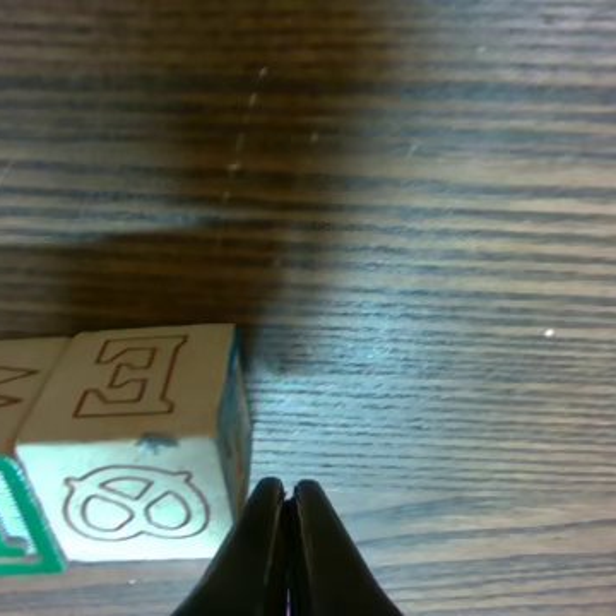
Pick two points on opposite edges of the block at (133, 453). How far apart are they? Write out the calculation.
True span ≈ 3.9 cm
Edge pixels: (128, 330), (139, 558)
Span in the image = sqrt((139 - 128)^2 + (558 - 330)^2) = 228 px
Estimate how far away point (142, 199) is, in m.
0.092
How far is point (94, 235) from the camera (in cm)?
9.5
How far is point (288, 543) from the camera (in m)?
0.080
